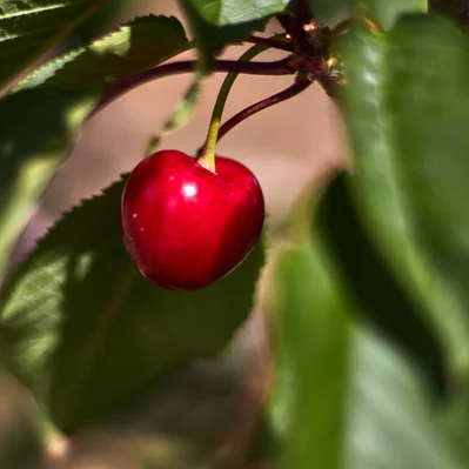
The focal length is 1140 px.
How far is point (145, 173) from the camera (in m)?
0.177
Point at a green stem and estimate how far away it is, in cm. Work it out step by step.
Position in the image: (219, 111)
Edges: (201, 165), (255, 45)
Size in pixels = sqrt((255 - 201)^2 + (165 - 45)^2) = 132 px
Physical size: about 2.1 cm
Distance from the camera = focal length * physical size / size in pixels = 1140 * 2.1 / 132 = 18.1 cm
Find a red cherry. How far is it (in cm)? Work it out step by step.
Position in the image: (189, 219)
Edges: (122, 234), (263, 202)
Size in pixels = sqrt((263 - 122)^2 + (234 - 202)^2) = 145 px
Physical size: about 2.2 cm
Distance from the camera = focal length * physical size / size in pixels = 1140 * 2.2 / 145 = 17.3 cm
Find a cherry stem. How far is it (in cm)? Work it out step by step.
Position in the image: (192, 67)
Edges: (88, 114), (288, 60)
Size in pixels = sqrt((288 - 88)^2 + (114 - 60)^2) = 207 px
Physical size: about 3.5 cm
Distance from the camera = focal length * physical size / size in pixels = 1140 * 3.5 / 207 = 19.3 cm
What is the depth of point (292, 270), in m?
0.153
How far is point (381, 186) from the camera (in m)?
0.140
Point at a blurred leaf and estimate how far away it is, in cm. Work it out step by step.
Position in the image: (429, 167)
Edges: (404, 19), (464, 364)
Size in pixels = sqrt((464 - 404)^2 + (364 - 19)^2) = 350 px
Physical size: about 4.3 cm
Distance from the camera = focal length * physical size / size in pixels = 1140 * 4.3 / 350 = 14.0 cm
